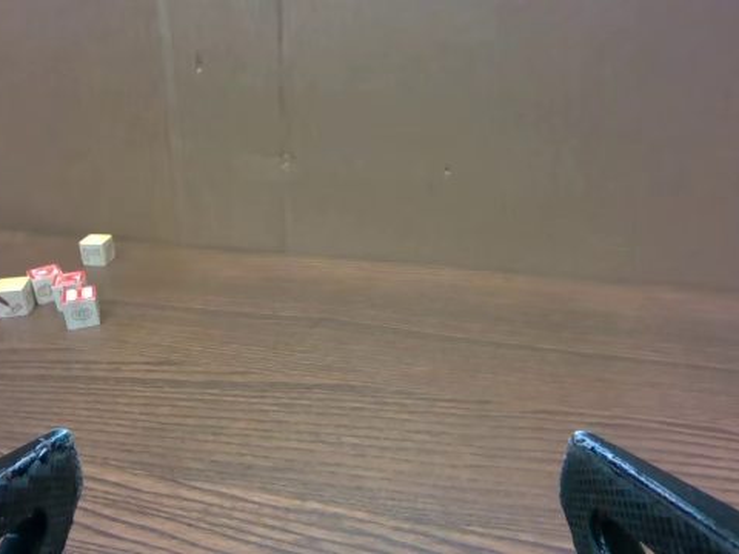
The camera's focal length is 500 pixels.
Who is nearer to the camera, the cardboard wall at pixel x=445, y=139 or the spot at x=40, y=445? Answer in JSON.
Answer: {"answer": "spot at x=40, y=445"}
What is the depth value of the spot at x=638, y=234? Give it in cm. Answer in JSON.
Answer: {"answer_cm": 58.5}
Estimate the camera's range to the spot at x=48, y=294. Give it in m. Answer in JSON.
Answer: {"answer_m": 0.485}
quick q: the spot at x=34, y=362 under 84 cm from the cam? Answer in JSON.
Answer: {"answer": true}
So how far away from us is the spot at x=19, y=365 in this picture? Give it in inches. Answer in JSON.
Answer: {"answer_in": 15.7}
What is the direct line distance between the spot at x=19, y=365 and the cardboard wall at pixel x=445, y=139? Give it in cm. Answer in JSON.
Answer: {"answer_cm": 47.7}
